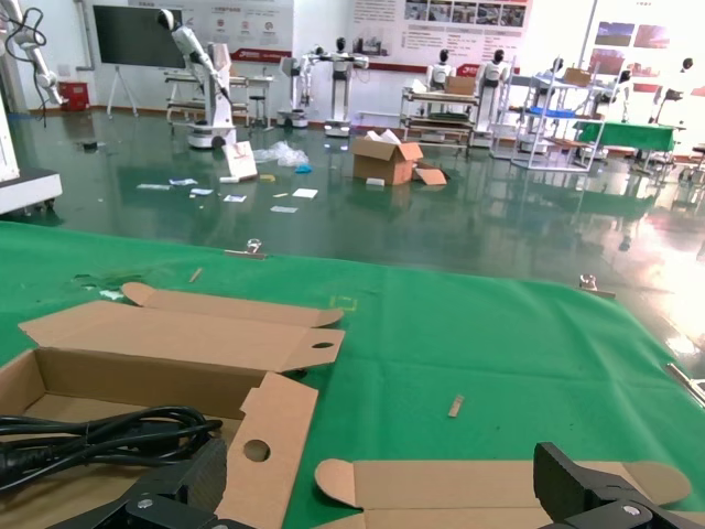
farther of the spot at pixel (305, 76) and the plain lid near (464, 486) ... The spot at pixel (305, 76).
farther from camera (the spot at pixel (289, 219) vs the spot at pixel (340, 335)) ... The spot at pixel (289, 219).
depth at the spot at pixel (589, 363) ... 0.53 meters.
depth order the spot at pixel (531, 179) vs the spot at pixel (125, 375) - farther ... The spot at pixel (531, 179).
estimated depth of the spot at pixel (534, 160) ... 5.24 meters.
